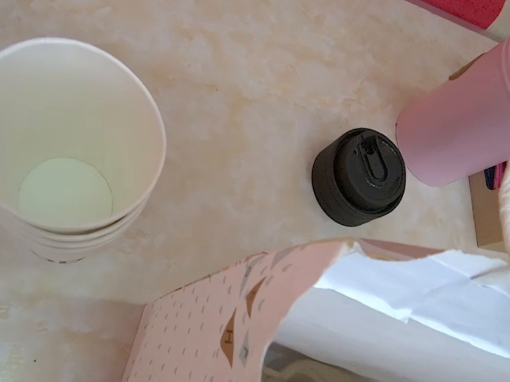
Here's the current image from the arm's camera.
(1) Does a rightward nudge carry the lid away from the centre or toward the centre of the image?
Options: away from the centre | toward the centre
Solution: away from the centre
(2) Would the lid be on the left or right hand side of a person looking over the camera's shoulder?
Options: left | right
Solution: right
